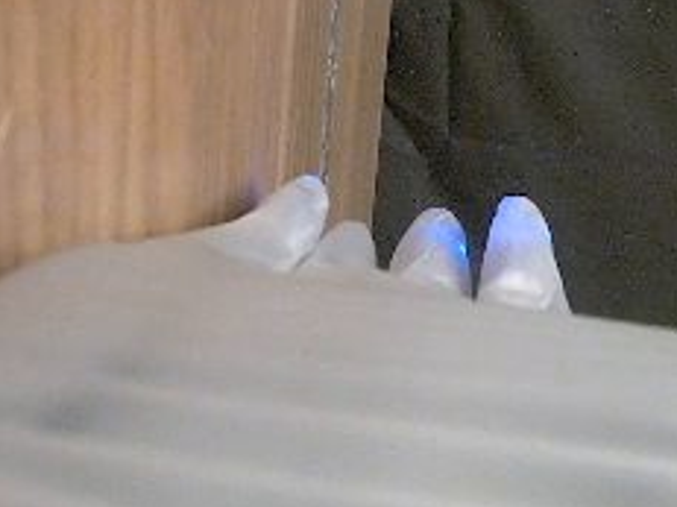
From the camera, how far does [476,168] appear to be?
0.561 meters

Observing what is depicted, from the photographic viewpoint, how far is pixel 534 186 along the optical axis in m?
0.554

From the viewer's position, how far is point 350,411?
69 mm

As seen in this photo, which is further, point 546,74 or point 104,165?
point 546,74

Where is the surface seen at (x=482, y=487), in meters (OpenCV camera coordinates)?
(0.014, 0.020, 0.061)

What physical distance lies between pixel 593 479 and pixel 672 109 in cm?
54.4

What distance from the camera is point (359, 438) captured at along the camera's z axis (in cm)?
6.6

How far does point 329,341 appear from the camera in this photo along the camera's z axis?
78 mm

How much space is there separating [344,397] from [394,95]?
50.8 centimetres

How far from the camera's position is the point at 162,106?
14.0cm

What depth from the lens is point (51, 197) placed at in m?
0.108

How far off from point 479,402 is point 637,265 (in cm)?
55.3

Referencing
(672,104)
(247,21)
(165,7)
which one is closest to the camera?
(165,7)

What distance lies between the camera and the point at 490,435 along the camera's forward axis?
6.5cm

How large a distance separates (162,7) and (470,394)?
3.85 inches

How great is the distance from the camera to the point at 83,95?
4.39 inches

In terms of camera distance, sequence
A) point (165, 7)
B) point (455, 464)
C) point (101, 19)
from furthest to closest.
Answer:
1. point (165, 7)
2. point (101, 19)
3. point (455, 464)

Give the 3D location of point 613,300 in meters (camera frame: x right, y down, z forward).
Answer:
(0.254, 0.041, 0.569)

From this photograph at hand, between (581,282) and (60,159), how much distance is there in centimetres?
53.3

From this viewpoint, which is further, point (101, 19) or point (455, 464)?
point (101, 19)

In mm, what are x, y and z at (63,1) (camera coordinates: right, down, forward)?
(-38, -34, 102)

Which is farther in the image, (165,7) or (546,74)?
(546,74)

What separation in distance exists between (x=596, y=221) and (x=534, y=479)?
539 mm
